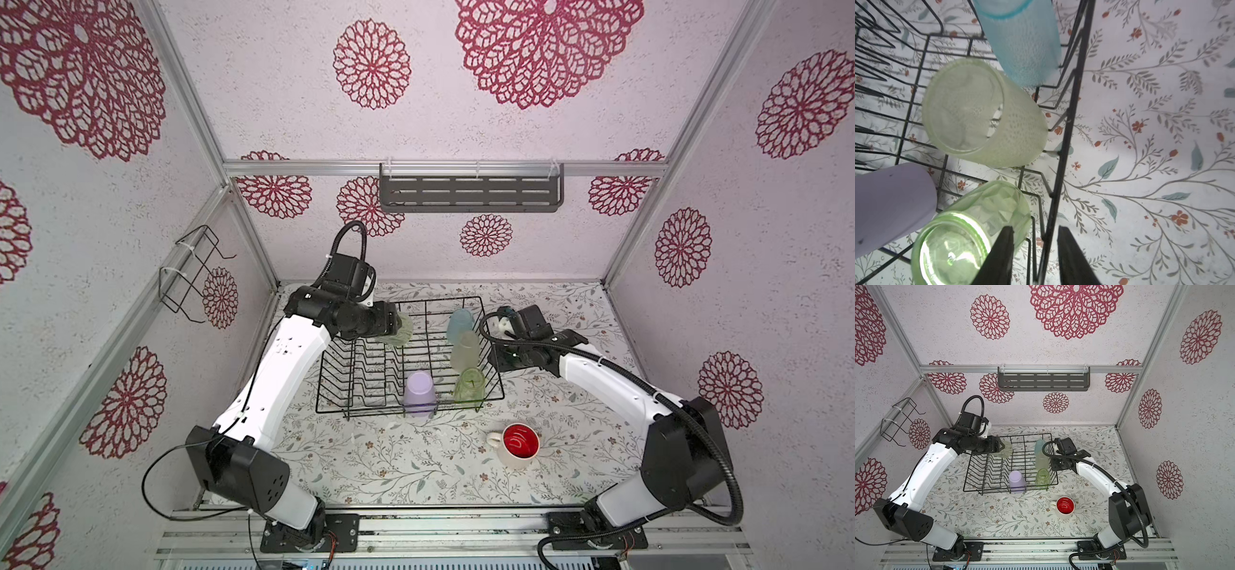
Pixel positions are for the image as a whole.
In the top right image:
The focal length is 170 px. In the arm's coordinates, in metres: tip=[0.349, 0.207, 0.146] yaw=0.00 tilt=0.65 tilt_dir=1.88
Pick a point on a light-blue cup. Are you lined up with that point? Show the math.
Light-blue cup: at (1020, 39)
Spot straight below the gripper: (1056, 196)
Gap right in the image ≈ -0.016 m
Gap up in the image ≈ 0.133 m
Image right, in the arm's axes = (cos(yaw), sin(yaw)) = (cos(0.00), sin(0.00)) = (1.000, 0.000)
Image up, in the arm's axes = (-sin(yaw), cos(yaw)) = (0.000, 1.000)
Move = gap right · image right + gap up · image up = -0.016 · (1.000, 0.000) + 0.133 · (0.000, 1.000) = (-0.016, 0.133) m
New position = tip + move = (0.349, 0.207) + (-0.016, 0.133) = (0.333, 0.340) m
Distance to move = √((-0.016)² + 0.133²) = 0.134 m
Lined up (within 0.02 m)? 0.134 ≥ 0.02, so no
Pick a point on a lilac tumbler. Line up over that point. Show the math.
Lilac tumbler: at (862, 205)
Spot straight below the gripper: (1056, 196)
Gap right in the image ≈ -0.168 m
Gap up in the image ≈ 0.003 m
Image right, in the arm's axes = (cos(yaw), sin(yaw)) = (cos(0.00), sin(0.00)) = (1.000, 0.000)
Image up, in the arm's axes = (-sin(yaw), cos(yaw)) = (0.000, 1.000)
Move = gap right · image right + gap up · image up = -0.168 · (1.000, 0.000) + 0.003 · (0.000, 1.000) = (-0.168, 0.003) m
New position = tip + move = (0.349, 0.207) + (-0.168, 0.003) = (0.181, 0.210) m
Distance to move = √((-0.168)² + 0.003²) = 0.168 m
Lined up to begin with (within 0.02 m)? 0.168 ≥ 0.02, so no
